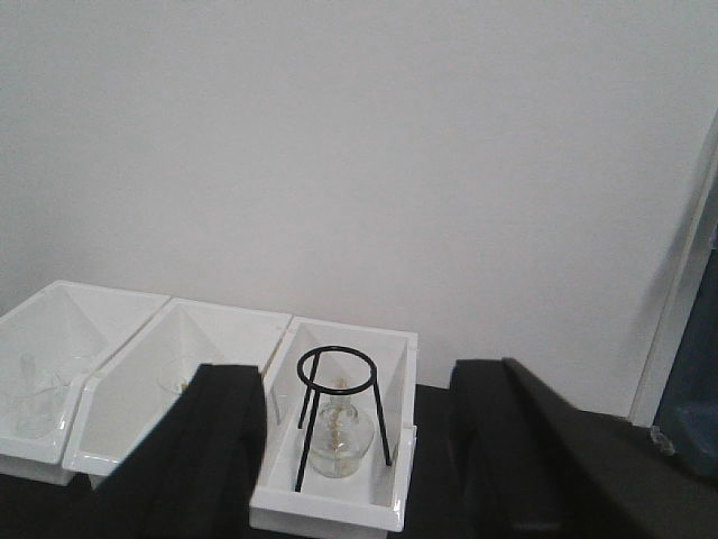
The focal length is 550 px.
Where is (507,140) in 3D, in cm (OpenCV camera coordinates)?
(16.9, -12.8, 63.6)

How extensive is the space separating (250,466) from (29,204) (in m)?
0.790

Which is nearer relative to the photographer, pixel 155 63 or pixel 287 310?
pixel 155 63

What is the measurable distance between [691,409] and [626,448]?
707 mm

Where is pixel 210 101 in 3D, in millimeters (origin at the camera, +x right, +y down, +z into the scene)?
(-179, -182, 670)

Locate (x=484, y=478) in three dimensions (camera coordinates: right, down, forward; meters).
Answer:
(0.019, 0.035, 0.088)

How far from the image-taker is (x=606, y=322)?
2.278 feet

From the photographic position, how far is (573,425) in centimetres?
8.6

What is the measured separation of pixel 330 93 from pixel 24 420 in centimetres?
49.5

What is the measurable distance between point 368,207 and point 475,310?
0.192m

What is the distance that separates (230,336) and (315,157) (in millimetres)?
247

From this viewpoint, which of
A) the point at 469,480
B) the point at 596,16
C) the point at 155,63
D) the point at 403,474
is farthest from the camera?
the point at 155,63

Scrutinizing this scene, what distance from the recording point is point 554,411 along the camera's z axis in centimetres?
8.9

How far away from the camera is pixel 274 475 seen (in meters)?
0.582

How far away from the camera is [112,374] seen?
21.90 inches

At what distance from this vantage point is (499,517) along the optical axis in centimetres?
7.9

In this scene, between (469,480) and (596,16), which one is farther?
(596,16)

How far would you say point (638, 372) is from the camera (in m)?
0.711

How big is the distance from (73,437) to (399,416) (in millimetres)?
303

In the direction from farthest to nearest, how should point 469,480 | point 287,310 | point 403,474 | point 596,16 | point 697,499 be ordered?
point 287,310
point 596,16
point 403,474
point 469,480
point 697,499

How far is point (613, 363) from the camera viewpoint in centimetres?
71.2

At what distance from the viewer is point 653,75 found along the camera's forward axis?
59.0cm

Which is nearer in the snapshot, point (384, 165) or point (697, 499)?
point (697, 499)
